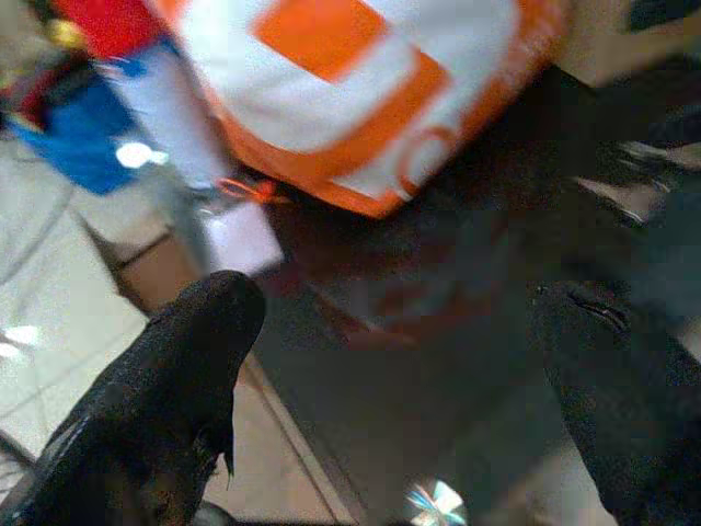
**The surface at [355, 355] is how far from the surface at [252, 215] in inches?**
About 6.4 inches.

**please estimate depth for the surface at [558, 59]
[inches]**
About 15.8 inches.

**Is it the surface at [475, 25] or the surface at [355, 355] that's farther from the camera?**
The surface at [355, 355].

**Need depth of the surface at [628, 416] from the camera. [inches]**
About 2.8 inches.

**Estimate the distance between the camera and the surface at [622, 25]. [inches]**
About 13.2 inches.

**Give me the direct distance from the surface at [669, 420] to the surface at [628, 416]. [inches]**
About 0.3 inches.

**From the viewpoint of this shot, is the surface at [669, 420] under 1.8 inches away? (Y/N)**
N.

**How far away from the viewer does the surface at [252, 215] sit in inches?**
About 15.7 inches.

